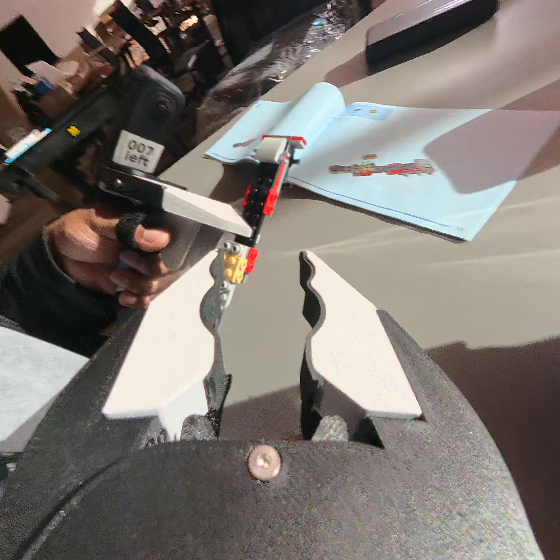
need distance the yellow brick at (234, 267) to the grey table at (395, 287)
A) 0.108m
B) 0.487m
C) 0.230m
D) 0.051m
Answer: A) 0.108m
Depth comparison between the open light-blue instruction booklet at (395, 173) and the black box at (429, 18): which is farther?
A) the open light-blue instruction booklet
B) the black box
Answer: B) the black box
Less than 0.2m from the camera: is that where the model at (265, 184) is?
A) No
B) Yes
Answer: B) Yes
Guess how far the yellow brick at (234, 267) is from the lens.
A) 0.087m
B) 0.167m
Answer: B) 0.167m
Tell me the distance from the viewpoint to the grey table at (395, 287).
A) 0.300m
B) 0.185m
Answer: B) 0.185m
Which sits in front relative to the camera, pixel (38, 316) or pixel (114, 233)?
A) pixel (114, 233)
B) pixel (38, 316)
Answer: A) pixel (114, 233)
